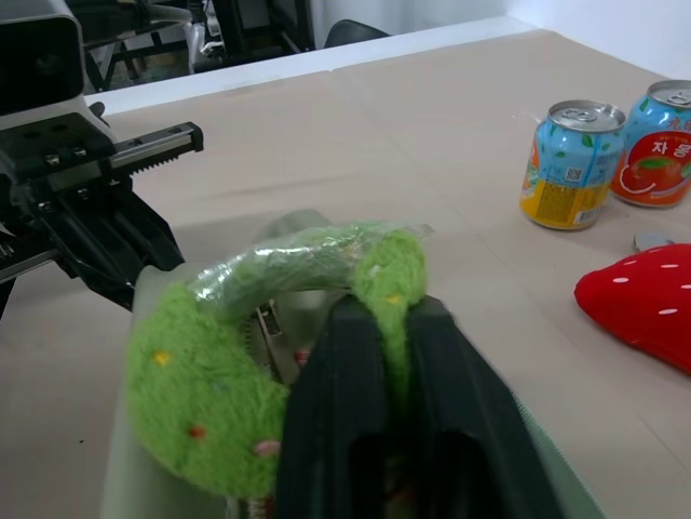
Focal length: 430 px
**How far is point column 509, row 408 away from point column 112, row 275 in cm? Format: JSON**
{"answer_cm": 12.7}

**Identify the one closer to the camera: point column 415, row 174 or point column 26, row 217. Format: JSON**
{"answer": "point column 26, row 217"}

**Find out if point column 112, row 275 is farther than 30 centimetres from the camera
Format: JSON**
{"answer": false}

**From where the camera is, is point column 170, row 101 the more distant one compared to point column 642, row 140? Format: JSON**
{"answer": true}

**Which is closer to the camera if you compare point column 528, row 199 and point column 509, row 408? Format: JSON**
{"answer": "point column 509, row 408"}

